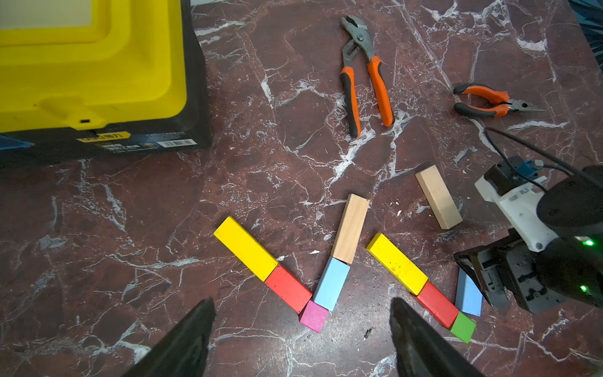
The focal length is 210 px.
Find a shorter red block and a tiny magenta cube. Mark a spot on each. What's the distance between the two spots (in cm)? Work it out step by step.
Shorter red block: pixel (289, 289), depth ≈ 28.2 cm
Tiny magenta cube: pixel (313, 316), depth ≈ 28.0 cm
Gap in the image plane ≈ 4.6 cm
Depth gap = 28.2 - 28.0 = 0.2 cm
Total distance = √(gap in the image plane² + depth gap²) = √(4.6² + 0.2²) = 4.6 cm
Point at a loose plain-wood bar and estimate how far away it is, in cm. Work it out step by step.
Location: (438, 197)
Edges: (428, 203), (449, 192)
Size in the image = √((449 - 428)² + (203 - 192)²) = 24 px
Real size ≈ 3.5 cm
Distance from the camera = focal length × real size / size in the image = 210 × 3.5 / 24 = 30.6 cm
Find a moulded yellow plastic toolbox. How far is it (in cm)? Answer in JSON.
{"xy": [91, 65], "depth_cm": 13.5}
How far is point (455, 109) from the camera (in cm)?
36.2
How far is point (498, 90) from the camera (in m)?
0.38
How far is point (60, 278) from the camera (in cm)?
27.0
